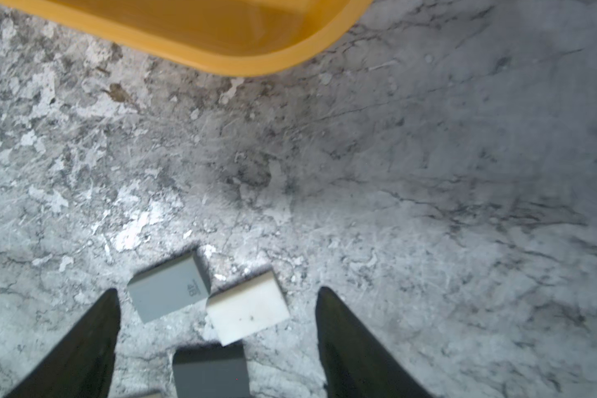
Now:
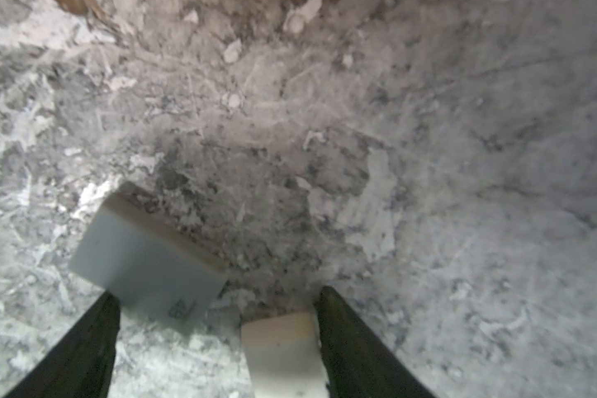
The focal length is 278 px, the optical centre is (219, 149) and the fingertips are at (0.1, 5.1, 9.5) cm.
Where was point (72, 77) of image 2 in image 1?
[116, 130]
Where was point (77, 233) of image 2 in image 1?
[116, 214]
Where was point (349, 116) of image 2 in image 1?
[256, 143]
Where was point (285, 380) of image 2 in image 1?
[240, 309]
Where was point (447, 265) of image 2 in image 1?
[323, 226]
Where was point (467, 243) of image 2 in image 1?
[332, 212]
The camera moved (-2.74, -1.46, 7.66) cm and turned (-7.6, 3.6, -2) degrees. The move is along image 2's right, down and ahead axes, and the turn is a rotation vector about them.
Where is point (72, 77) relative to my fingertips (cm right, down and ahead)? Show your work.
Match in image 1: (116, 130)
Lens distortion: small
With the camera's turn undone = (116, 130) rotated by (7.6, -3.6, 2) degrees = (95, 87)
Disparity in x = 95 - 72 = 23 px
Pixels from centre = 95 - 219 = -124 px
Depth = (focal length * move right - pixels from centre * move ahead) / disparity = (278 * (-2.74) - (-124) * 7.66) / 23 = (-761.72 - (-949.84)) / 23 = 188.12 / 23 = 8.2 cm
Right of the camera = (x - centre x) * depth / focal length = (72 - 219) * 8.2 / 278 = -4.3 cm
Down from the camera = (y - centre y) * depth / focal length = (77 - 149) * 8.2 / 278 = -2.1 cm
From the fingertips = (right, down, depth) - fingertips = (-4.3, -2.1, 8.2) - (0.1, 5.1, 9.5) = (-4.4, -7.2, -1.3) cm
If I closed now, would that point be between the fingertips? no
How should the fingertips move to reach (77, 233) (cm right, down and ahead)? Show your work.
Match in image 1: (116, 214)
Lens distortion: small
With the camera's turn undone = (116, 214) rotated by (7.6, -3.6, 2) degrees = (96, 173)
Disparity in y = 173 - 233 = -60 px
Pixels from centre = 173 - 149 = 24 px
Depth = (focal length * move down - pixels from centre * move ahead) / disparity = (278 * (-1.46) - 24 * 7.66) / (-60) = (-405.88 - 183.84) / (-60) = -589.72 / (-60) = 9.8 cm
Right of the camera: about -5.0 cm
Down from the camera: about 2.8 cm
From the fingertips = (right, down, depth) - fingertips = (-5.0, 2.8, 9.8) - (0.1, 5.1, 9.5) = (-5.1, -2.3, 0.3) cm
If I closed now, would that point be between the fingertips? no
